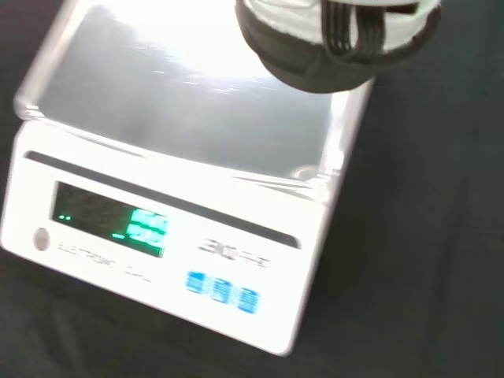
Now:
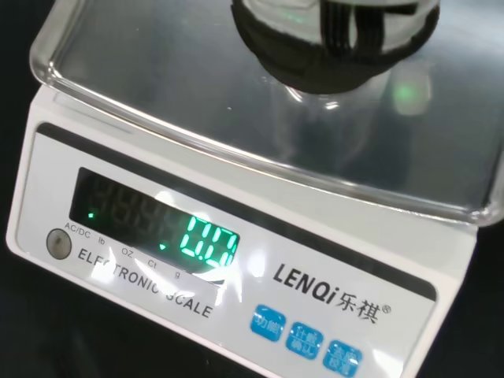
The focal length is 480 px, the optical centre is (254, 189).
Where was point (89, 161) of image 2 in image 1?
[61, 175]
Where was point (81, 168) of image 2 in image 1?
[56, 181]
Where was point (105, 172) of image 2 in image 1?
[74, 183]
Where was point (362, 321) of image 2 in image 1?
[259, 271]
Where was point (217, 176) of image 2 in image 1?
[154, 178]
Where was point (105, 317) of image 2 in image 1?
[78, 296]
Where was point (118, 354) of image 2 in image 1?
[88, 322]
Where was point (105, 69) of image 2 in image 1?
[71, 110]
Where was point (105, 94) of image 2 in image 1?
[72, 127]
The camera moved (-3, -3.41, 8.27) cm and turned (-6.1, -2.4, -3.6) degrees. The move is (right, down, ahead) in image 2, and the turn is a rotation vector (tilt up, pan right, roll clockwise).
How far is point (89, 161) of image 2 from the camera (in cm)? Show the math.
In image 1: (61, 175)
Lens distortion: small
Corrected for the turn = (61, 175) rotated by (6.1, 2.4, 3.6) degrees = (85, 113)
Disparity in y = 113 - 161 = -48 px
Pixels from centre = 113 - 189 = -76 px
Depth = (focal length * move down - pixels from centre * move ahead) / disparity = (480 * (-3.41) - (-76) * 8.27) / (-48) = (-1636.8 - (-628.52)) / (-48) = -1008.28 / (-48) = 21.0 cm
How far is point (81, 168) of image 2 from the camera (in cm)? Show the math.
In image 1: (56, 181)
Lens distortion: small
Corrected for the turn = (56, 181) rotated by (6.1, 2.4, 3.6) degrees = (80, 118)
Disparity in y = 118 - 168 = -50 px
Pixels from centre = 118 - 189 = -71 px
Depth = (focal length * move down - pixels from centre * move ahead) / disparity = (480 * (-3.41) - (-71) * 8.27) / (-50) = (-1636.8 - (-587.17)) / (-50) = -1049.63 / (-50) = 21.0 cm
